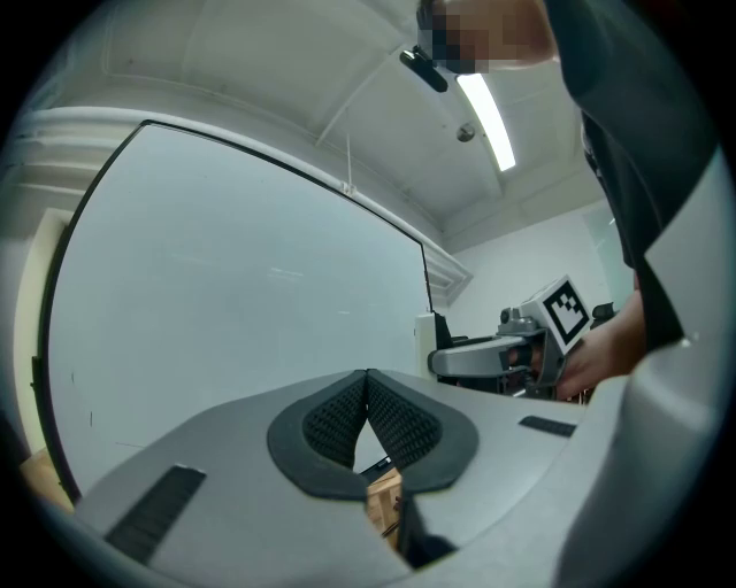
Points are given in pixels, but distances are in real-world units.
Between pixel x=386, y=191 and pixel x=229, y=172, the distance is 2389 mm.
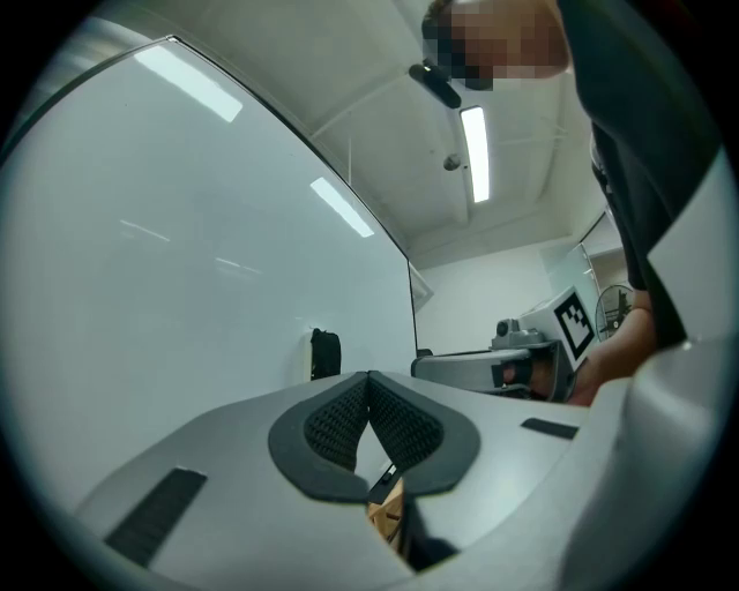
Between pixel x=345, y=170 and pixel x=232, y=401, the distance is 2508 mm.
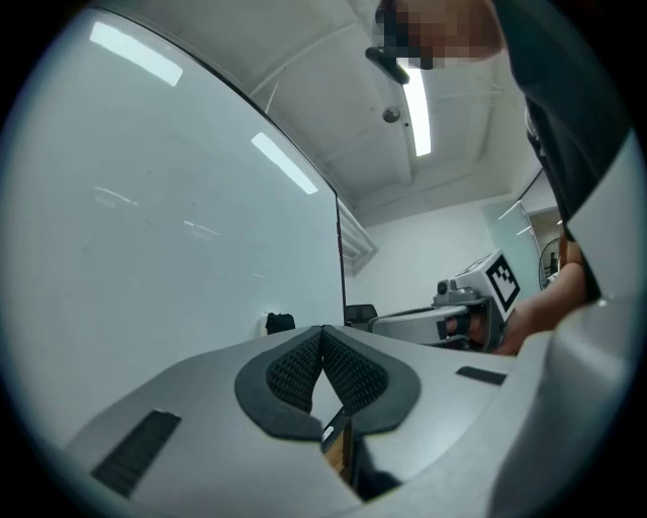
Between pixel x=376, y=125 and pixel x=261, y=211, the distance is 2499 mm.
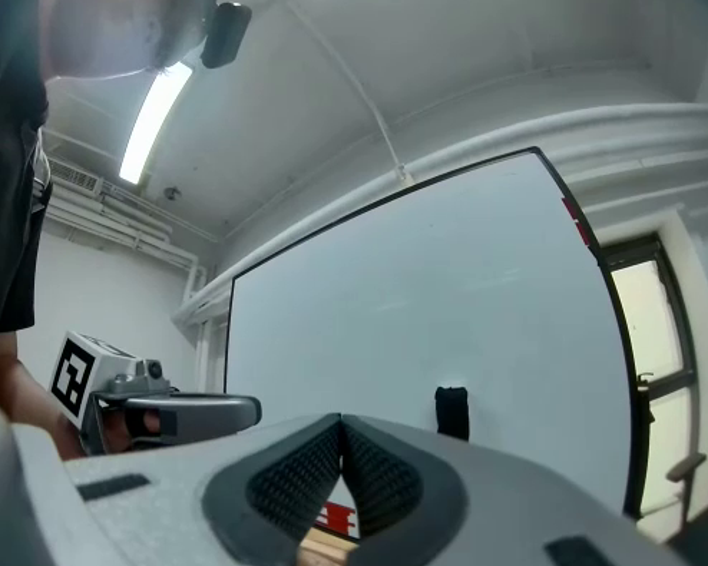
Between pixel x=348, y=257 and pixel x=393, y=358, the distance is 325 mm.
